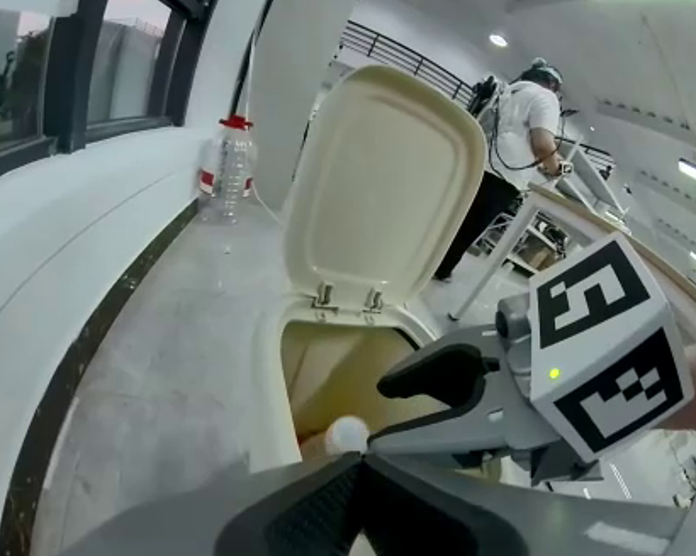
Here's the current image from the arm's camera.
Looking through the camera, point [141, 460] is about 33.7cm away.
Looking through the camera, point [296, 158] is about 156.5cm away.
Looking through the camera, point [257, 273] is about 99.9cm away.
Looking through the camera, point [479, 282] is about 117.9cm away.
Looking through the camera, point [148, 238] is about 75.4cm away.
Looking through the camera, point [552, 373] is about 8.1cm away.
